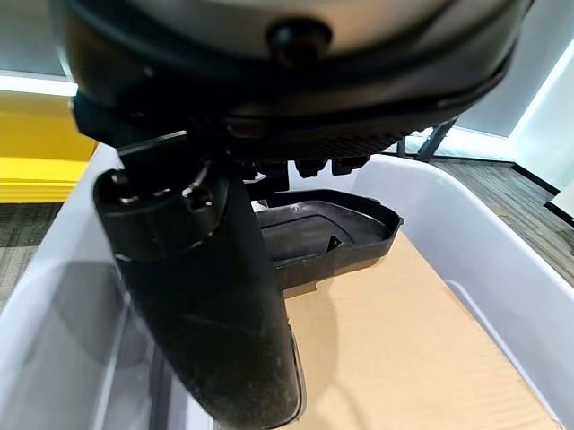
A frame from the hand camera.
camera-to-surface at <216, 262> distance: 62 millimeters
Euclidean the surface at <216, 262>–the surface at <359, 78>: 48 millimeters
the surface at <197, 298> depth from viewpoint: 63 millimeters
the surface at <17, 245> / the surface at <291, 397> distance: 841 millimeters
